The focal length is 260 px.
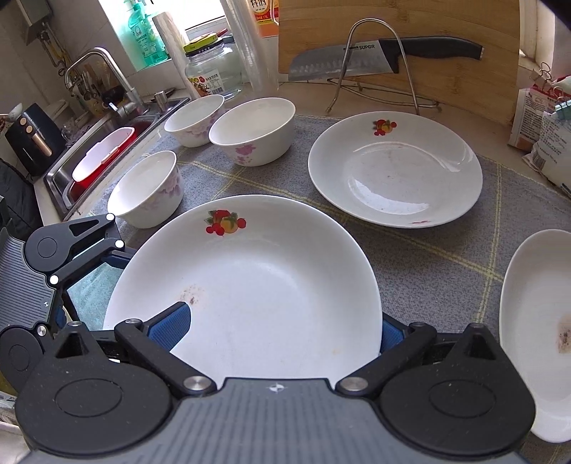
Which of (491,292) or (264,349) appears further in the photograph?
(491,292)

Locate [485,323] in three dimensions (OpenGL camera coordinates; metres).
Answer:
(0.166, -0.063, -0.156)

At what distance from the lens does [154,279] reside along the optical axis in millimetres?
172

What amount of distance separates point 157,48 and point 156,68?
73mm

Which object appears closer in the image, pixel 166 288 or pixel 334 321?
pixel 334 321

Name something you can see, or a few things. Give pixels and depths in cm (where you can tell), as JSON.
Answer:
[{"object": "wire rack", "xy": [378, 57]}, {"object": "sink", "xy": [103, 157]}, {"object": "grey checked mat", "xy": [445, 271], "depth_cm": 19.1}]

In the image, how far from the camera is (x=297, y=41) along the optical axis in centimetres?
32.3

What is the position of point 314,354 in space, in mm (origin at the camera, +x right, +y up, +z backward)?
(20, -60, -135)

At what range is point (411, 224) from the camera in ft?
0.63

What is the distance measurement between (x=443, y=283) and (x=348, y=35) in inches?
12.94

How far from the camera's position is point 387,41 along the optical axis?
23.0 centimetres

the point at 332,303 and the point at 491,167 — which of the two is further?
the point at 491,167

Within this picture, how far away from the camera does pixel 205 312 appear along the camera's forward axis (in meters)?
0.17

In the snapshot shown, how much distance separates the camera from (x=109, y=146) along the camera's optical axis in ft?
2.00

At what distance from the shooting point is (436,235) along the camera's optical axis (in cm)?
21.1

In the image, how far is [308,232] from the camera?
0.16 meters

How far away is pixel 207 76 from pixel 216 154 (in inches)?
8.63

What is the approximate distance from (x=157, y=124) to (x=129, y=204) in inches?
12.77
